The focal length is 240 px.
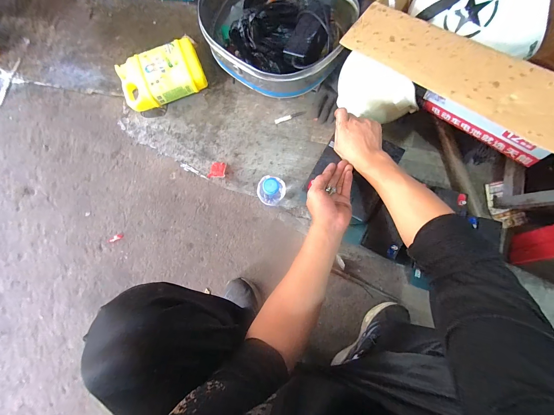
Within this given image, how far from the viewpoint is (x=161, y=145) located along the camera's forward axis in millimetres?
692

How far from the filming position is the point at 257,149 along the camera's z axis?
685 millimetres

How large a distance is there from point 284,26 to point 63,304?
0.971 metres

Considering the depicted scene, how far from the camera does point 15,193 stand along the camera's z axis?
2.236 feet

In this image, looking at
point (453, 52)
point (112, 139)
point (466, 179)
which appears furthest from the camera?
point (112, 139)

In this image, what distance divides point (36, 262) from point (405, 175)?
38.61 inches

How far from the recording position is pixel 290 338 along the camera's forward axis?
13.55 inches

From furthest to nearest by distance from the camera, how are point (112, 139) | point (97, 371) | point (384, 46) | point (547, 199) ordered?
point (112, 139) > point (547, 199) > point (384, 46) > point (97, 371)

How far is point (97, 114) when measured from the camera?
71.1 cm

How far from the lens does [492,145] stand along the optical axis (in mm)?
489

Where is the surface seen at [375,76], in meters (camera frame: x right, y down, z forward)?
(0.216, -0.286, 0.516)

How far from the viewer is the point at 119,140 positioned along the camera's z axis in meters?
0.703

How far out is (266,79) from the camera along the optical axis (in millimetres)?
575

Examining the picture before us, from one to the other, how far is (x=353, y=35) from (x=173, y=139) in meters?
0.525

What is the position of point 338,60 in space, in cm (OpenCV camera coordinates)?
(17.0, -40.3, 64.7)

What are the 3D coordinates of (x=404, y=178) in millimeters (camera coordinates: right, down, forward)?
(213, -48, 393)

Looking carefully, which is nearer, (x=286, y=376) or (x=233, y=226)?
(x=286, y=376)

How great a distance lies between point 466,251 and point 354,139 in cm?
25.7

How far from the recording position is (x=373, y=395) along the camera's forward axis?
0.298m

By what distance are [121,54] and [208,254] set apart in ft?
2.186

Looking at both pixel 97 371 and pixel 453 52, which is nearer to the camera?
pixel 97 371

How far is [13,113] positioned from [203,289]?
791mm

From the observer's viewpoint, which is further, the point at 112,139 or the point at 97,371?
the point at 112,139
